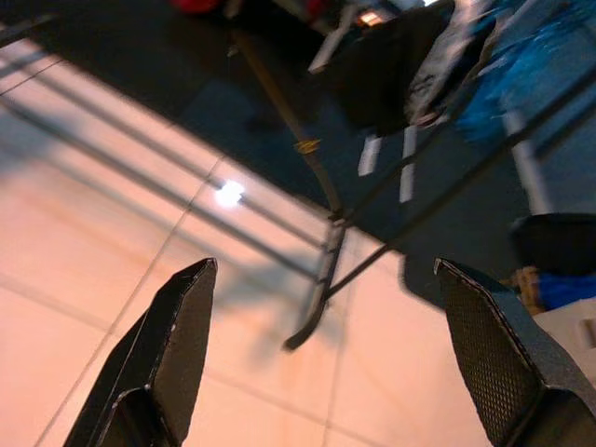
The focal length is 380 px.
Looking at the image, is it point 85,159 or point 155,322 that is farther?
point 85,159

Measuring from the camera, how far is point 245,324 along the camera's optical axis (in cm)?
91.3

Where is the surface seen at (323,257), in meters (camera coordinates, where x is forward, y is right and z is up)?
(1.115, 0.077, -0.110)

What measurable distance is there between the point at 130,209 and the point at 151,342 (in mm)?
925

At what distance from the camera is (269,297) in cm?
97.6

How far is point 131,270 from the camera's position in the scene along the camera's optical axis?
85.2 cm

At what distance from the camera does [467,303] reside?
9.2cm

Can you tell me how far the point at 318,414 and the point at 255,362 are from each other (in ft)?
0.648

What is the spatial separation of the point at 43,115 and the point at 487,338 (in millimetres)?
1108

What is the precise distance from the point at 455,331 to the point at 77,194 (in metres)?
0.959

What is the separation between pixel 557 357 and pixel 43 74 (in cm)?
120.5

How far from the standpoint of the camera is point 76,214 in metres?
0.858

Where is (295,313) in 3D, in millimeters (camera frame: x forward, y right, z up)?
(991, -5, -244)

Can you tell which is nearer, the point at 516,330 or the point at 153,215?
the point at 516,330

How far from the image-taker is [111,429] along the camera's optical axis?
6.3 centimetres

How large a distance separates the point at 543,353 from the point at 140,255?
90.4cm

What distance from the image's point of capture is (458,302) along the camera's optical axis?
9.7cm

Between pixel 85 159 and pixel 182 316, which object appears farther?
pixel 85 159

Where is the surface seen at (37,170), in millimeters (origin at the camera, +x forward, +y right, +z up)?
(863, -594, 113)

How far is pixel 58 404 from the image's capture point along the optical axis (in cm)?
68.8

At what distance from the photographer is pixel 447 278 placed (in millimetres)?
103
